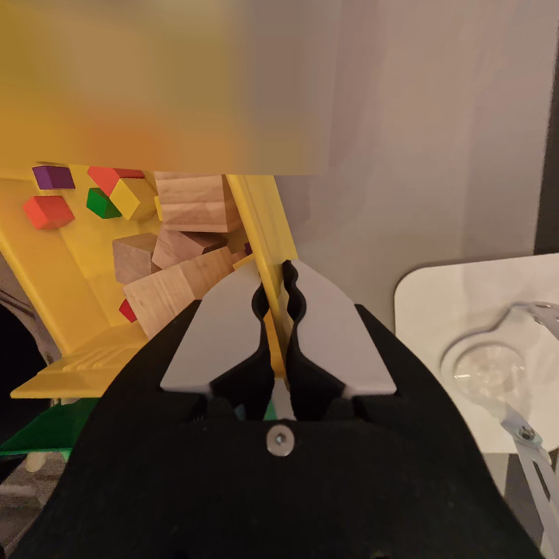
Input: How far from the camera would you say the point at 266,278 is? Roughly is fine. Don't use digits.
Output: Eleven centimetres.
Input: Distance from the point at 227,368 to the point at 21,356? Roughly is fine. Don't use digits.
Output: Forty-eight centimetres.
Input: between the point at 21,356 and the point at 442,8 which is further from camera
Output: The point at 21,356.
Input: Guess how far the point at 164,226 is from the lens. Roughly is fine. Don't use digits.
Output: Sixteen centimetres.
Input: What's the range from the camera to the point at 516,71? Roughly is fine. Don't use digits.
Output: Eighteen centimetres.
Input: Compared with the point at 227,368, is the point at 380,171 farther from the camera? Write 1 for yes and 0 for no.
Output: 1
